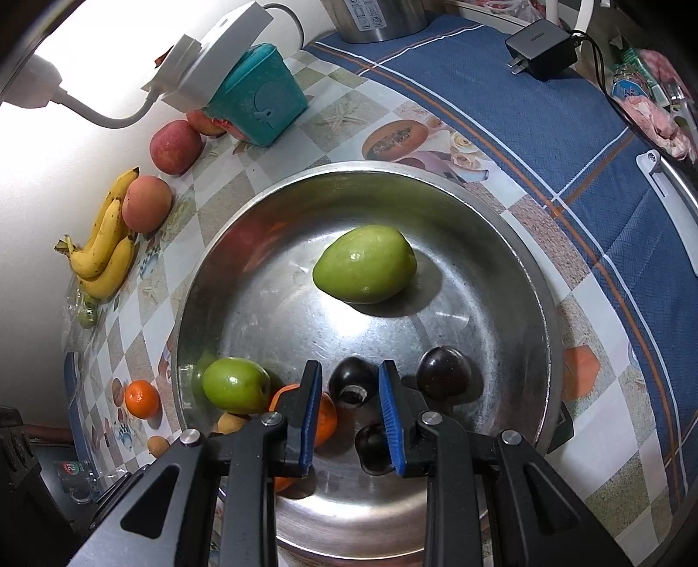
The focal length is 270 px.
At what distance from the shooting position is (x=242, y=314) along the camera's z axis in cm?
18.6

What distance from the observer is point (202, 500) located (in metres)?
0.047

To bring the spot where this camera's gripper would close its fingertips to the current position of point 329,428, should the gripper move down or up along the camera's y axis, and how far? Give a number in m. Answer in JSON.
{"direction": "down", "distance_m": 0.031}

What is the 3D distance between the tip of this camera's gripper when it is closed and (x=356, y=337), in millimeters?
29

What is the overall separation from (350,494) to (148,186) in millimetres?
359

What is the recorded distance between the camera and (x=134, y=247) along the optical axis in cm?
28.1

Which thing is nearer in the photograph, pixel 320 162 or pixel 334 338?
pixel 334 338

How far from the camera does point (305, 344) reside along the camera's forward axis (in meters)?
0.164

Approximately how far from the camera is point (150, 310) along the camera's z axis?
0.786ft

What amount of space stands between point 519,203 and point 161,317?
0.322 metres

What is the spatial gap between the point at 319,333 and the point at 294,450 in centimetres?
9.9

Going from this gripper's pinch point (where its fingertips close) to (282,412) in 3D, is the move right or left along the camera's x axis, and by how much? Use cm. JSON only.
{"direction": "left", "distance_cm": 2.3}

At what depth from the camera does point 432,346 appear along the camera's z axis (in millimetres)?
137

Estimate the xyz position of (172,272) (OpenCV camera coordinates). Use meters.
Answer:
(-0.181, -0.029, 0.233)

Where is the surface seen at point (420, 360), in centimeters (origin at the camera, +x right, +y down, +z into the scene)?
(3.6, 3.0, 12.5)

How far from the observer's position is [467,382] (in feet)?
0.370

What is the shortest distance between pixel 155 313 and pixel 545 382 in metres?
0.327

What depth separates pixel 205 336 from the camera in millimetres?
178

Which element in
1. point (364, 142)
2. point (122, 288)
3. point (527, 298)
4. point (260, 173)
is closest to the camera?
point (527, 298)

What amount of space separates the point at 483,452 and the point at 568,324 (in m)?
0.097

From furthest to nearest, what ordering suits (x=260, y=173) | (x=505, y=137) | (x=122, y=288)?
(x=122, y=288) > (x=260, y=173) > (x=505, y=137)

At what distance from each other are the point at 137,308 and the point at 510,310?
0.362 metres

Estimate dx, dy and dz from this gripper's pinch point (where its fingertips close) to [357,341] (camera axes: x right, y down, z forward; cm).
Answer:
(0.5, -1.2, 2.4)

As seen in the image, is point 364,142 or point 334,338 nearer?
point 334,338

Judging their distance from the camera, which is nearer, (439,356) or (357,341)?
(439,356)

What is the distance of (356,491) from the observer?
0.435ft

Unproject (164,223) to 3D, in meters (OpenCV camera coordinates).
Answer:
(-0.229, -0.095, 0.268)
